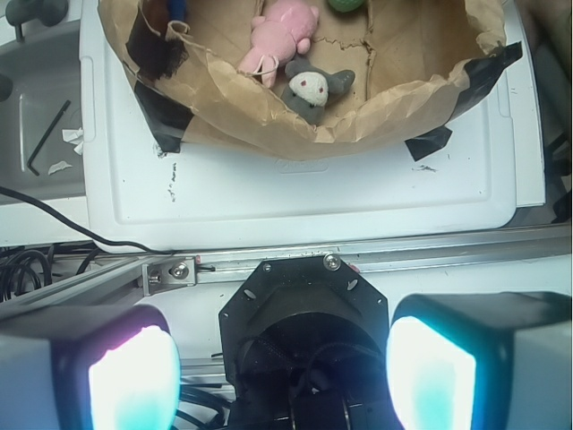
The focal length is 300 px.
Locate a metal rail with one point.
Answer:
[403,255]

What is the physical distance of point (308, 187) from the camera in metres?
0.271

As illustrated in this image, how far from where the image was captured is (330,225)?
0.270 m

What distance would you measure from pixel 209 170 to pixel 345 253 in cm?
14.5

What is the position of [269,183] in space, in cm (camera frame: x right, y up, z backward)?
(-0.2, 3.3, -27.1)

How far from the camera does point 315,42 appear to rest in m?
0.269

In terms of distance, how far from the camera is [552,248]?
0.273 metres

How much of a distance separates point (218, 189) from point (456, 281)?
23.8 cm

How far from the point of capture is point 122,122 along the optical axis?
27.0cm

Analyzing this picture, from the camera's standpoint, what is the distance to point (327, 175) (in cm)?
27.3

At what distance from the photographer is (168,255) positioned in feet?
0.870

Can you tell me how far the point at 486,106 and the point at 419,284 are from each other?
0.623ft

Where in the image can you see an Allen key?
[46, 135]

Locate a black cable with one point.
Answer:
(58, 216)

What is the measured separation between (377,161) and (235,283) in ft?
0.568

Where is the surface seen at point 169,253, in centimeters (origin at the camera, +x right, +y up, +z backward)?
(-9.3, -3.1, -26.7)

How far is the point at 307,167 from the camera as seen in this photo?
0.273 m
